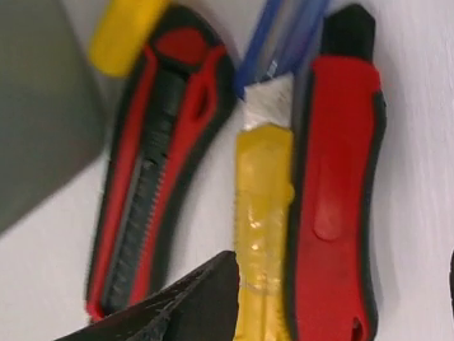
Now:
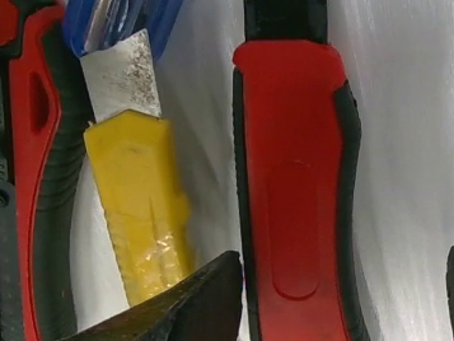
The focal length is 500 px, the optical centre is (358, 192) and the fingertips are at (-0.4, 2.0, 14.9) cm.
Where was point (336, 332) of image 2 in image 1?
[351, 273]
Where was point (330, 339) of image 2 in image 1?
[345, 277]
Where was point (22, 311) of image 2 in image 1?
[142, 252]
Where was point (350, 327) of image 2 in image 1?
[361, 270]
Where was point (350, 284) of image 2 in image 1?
[365, 235]
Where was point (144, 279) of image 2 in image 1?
[253, 241]
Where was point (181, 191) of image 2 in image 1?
[289, 180]
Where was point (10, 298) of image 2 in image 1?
[134, 242]
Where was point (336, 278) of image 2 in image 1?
[356, 229]
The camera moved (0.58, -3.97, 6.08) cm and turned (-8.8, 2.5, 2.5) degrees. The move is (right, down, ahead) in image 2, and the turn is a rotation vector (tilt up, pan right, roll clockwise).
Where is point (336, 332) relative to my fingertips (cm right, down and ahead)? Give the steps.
In image 1: (351, 273)
Lens distortion: small
Corrected for the turn = (351, 273) rotated by (8.8, -2.5, -2.5) degrees = (331, 196)
Parallax in y = 196 - 332 = -136 px
Pixels from centre = 196 - 192 = 4 px
Depth = (focal length * move down - pixels from centre * move ahead) / parallax = (500 * (-3.97) - 4 * 6.08) / (-136) = (-1985 - 24.32) / (-136) = -2009.32 / (-136) = 14.8 cm
Right of the camera = (x - centre x) * depth / focal length = (336 - 358) * 14.8 / 500 = -0.7 cm
Down from the camera = (y - centre y) * depth / focal length = (332 - 192) * 14.8 / 500 = 4.1 cm
From the fingertips = (right, down, depth) - fingertips = (-0.7, 4.1, 14.8) - (-0.4, 2.0, 14.9) = (-0.3, 2.1, -0.1) cm
Between the fingers? maybe
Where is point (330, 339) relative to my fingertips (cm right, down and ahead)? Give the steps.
In image 1: (345, 277)
Lens distortion: small
Corrected for the turn = (345, 277) rotated by (8.8, -2.5, -2.5) degrees = (325, 200)
Parallax in y = 200 - 339 = -139 px
Pixels from centre = 200 - 192 = 8 px
Depth = (focal length * move down - pixels from centre * move ahead) / parallax = (500 * (-3.97) - 8 * 6.08) / (-139) = (-1985 - 48.64) / (-139) = -2033.64 / (-139) = 14.6 cm
Right of the camera = (x - centre x) * depth / focal length = (330 - 358) * 14.6 / 500 = -0.8 cm
Down from the camera = (y - centre y) * depth / focal length = (339 - 192) * 14.6 / 500 = 4.3 cm
From the fingertips = (right, down, depth) - fingertips = (-0.8, 4.3, 14.6) - (-0.4, 2.0, 14.9) = (-0.4, 2.3, -0.3) cm
Between the fingers? maybe
